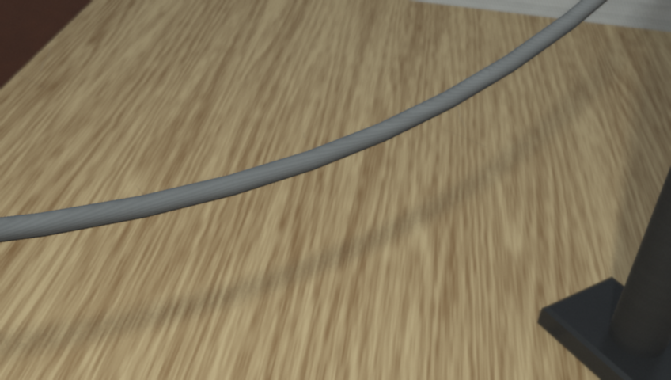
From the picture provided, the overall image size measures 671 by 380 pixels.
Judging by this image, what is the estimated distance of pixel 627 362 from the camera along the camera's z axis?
0.393 meters

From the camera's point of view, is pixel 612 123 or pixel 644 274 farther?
pixel 612 123

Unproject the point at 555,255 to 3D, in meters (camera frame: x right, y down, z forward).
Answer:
(0.135, 0.040, 0.483)

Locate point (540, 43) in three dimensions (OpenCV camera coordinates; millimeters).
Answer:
(61, -44, 236)

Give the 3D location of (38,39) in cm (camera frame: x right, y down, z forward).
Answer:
(-81.9, -41.5, 217.0)

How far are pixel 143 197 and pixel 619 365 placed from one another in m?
0.289

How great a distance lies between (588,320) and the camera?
416 millimetres

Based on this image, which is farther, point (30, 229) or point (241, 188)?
point (241, 188)

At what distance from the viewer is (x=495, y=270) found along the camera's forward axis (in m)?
0.467

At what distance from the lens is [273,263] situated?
0.457 m

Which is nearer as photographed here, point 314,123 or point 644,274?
point 644,274

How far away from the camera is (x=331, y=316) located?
42.5 centimetres

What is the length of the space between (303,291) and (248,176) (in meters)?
0.245

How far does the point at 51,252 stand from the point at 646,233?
12.57 inches

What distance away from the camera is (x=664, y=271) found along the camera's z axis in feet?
1.201

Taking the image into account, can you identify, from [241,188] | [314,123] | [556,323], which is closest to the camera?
[241,188]

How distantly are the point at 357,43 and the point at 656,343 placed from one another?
1.342ft

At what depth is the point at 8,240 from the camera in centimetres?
17.2

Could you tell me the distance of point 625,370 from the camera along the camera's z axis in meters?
0.388

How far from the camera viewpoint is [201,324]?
1.355ft

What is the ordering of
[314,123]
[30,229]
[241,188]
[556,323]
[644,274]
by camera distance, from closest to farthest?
[30,229] < [241,188] < [644,274] < [556,323] < [314,123]

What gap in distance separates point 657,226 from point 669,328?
0.191 ft

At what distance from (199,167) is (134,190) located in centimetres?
4.8
